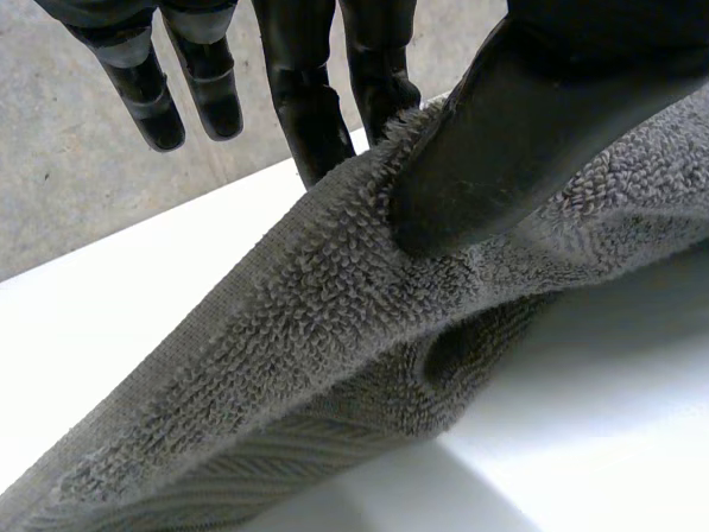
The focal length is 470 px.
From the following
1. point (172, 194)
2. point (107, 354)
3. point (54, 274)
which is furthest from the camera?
point (172, 194)

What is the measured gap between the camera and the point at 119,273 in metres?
0.49

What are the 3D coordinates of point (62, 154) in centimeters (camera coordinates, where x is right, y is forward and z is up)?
(-37.7, 60.5, 14.4)

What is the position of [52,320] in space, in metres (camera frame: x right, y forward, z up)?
(-0.273, 0.423, -0.049)

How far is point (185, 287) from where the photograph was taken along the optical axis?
41.1 cm

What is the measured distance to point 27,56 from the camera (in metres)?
0.56

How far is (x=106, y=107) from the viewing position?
61.7cm

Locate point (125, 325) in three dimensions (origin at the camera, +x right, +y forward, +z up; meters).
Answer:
(-0.183, 0.372, -0.048)

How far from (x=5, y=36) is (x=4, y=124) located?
0.327 feet

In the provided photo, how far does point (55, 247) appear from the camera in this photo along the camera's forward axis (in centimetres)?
62.5

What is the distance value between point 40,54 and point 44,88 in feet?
0.13

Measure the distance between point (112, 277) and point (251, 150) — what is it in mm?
324

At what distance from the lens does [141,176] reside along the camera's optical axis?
659 millimetres

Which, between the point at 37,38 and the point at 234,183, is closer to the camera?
the point at 37,38

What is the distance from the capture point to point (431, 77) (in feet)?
2.85

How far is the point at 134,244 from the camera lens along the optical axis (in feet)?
1.89

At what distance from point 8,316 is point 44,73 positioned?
312 mm

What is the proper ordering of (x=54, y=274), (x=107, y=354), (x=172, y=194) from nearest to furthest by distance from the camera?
(x=107, y=354)
(x=54, y=274)
(x=172, y=194)

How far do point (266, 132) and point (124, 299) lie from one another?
40.1 cm

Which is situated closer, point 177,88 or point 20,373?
point 20,373

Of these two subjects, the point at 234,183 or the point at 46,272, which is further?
the point at 234,183

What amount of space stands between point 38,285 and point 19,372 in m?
0.22

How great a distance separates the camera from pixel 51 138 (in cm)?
59.5
